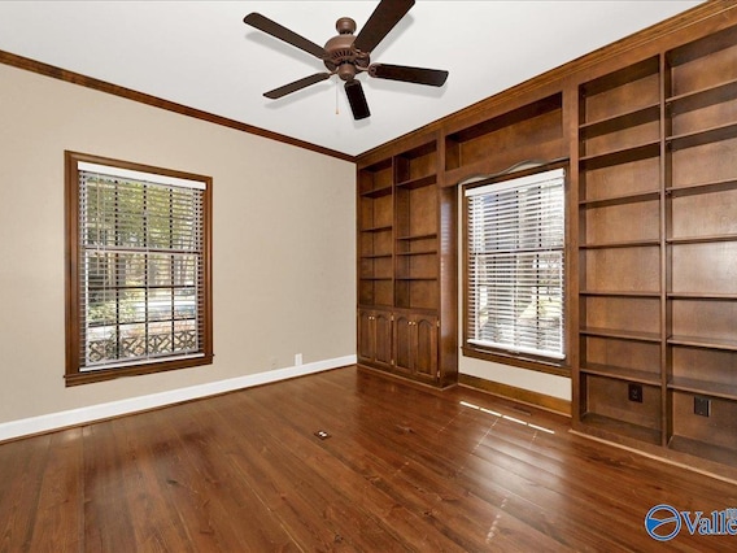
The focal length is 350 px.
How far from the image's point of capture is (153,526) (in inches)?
70.3

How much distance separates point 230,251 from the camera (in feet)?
12.7

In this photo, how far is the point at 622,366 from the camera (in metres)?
2.91

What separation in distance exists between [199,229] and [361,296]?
2.34m

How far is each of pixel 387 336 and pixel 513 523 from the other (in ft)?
9.36

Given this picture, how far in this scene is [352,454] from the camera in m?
2.51

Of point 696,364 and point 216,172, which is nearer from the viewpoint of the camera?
point 696,364

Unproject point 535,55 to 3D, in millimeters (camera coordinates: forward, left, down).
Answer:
(2790, -1321, -1756)

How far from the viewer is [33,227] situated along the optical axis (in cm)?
278

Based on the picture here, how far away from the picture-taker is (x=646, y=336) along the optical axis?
2621 millimetres

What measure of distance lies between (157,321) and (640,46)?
4.64 meters

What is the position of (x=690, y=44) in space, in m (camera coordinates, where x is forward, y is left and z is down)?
(2.39, -2.18, -1.56)

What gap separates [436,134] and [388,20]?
2339mm

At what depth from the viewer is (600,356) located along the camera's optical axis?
9.93 feet

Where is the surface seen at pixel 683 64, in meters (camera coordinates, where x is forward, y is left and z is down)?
(2.61, -2.32, -1.56)

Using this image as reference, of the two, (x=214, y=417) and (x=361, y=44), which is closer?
(x=361, y=44)

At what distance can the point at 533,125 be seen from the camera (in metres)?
3.48

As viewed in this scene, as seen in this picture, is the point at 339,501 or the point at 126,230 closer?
the point at 339,501

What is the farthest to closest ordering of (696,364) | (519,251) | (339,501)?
1. (519,251)
2. (696,364)
3. (339,501)

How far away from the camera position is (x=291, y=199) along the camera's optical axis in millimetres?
4403

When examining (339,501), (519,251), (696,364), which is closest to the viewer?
(339,501)

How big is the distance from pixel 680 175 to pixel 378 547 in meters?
3.19

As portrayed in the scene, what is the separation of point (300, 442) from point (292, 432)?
0.19m
